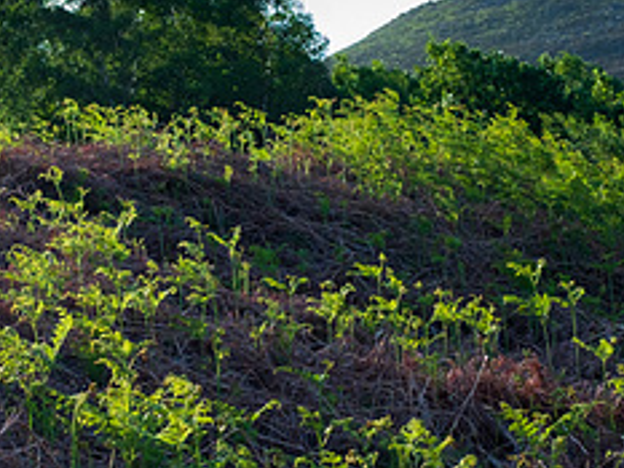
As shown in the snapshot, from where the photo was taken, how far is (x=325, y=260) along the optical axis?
7045 mm

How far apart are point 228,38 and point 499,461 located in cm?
2320

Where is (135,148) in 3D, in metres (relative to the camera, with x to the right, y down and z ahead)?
(-1.55, -0.75, 8.42)

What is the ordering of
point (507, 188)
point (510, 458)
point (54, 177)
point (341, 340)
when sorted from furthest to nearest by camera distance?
point (507, 188), point (54, 177), point (341, 340), point (510, 458)

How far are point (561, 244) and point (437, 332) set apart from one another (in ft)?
7.39

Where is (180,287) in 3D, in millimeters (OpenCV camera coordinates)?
(-813, 331, 5932)

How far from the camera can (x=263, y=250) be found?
6.57 m

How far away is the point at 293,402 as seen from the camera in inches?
185

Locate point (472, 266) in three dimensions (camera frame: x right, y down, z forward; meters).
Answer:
(1.16, 0.25, 7.40)

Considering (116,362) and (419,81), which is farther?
(419,81)

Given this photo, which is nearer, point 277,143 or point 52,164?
point 52,164

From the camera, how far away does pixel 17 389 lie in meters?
4.11

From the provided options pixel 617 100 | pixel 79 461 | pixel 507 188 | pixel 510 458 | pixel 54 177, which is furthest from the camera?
pixel 617 100

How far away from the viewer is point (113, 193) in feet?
24.1

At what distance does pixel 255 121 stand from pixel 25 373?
240 inches

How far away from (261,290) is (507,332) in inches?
63.2

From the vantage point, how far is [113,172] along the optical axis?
7732 millimetres

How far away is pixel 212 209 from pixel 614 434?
365 cm

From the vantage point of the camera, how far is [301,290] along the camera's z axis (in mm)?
6598

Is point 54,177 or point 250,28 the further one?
point 250,28

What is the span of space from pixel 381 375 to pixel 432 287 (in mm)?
1874

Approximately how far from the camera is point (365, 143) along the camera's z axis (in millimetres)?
8980

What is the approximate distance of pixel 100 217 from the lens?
6.51m
